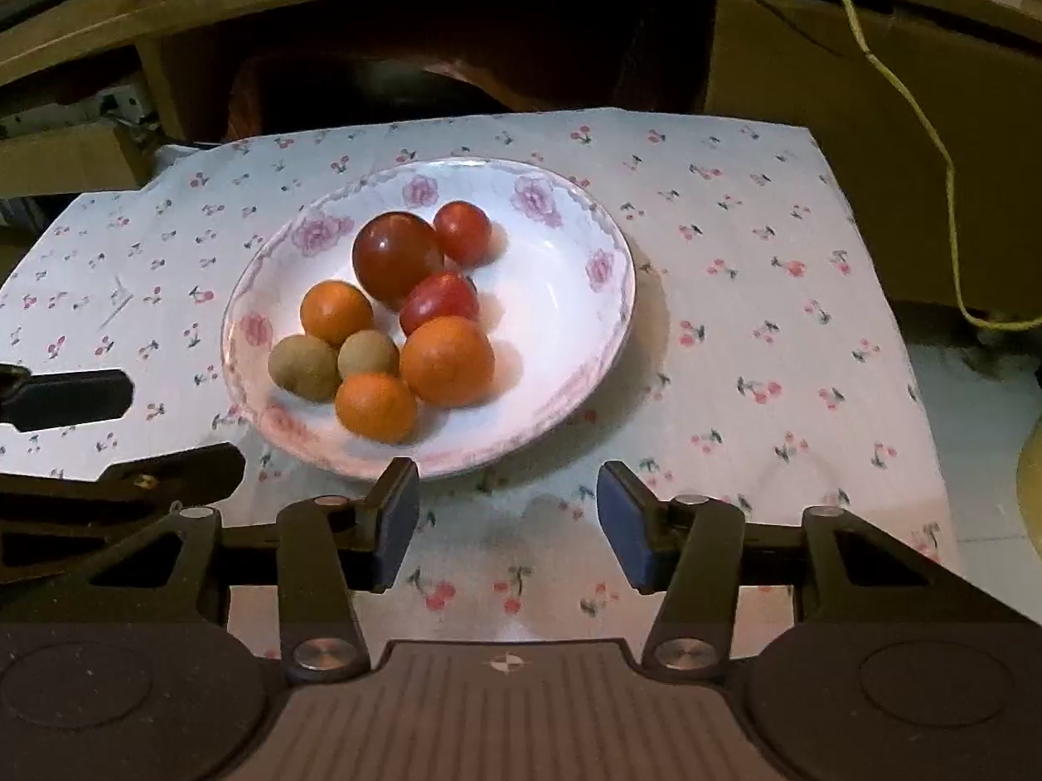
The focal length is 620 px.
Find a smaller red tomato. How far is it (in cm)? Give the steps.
Position in the image: (448, 292)
Edge pixels: (402, 308), (476, 292)
Span in pixels = sqrt((476 - 402)**2 + (308 - 292)**2) = 76 px
Actual span ~ 3.2 cm
Distance from the camera = focal length * actual span / span in pixels = 620 * 3.2 / 76 = 26.1 cm
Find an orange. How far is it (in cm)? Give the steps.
Position in the image: (448, 363)
Edge pixels: (400, 361), (494, 361)
Span in pixels = 494 - 400 = 94 px
Actual span ~ 3.6 cm
Distance from the camera = focal length * actual span / span in pixels = 620 * 3.6 / 94 = 23.7 cm
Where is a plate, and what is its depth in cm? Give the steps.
Position in the image: (558, 277)
Edge pixels: (241, 408), (617, 228)
Span in pixels = sqrt((617 - 241)**2 + (408 - 228)**2) = 417 px
Actual span ~ 17.6 cm
Distance from the camera = focal length * actual span / span in pixels = 620 * 17.6 / 417 = 26.2 cm
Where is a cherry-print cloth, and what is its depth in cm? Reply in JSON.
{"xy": [761, 386], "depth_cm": 24.4}
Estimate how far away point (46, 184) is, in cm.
42.0
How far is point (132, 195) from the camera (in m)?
0.402
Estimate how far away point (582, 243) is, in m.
0.279
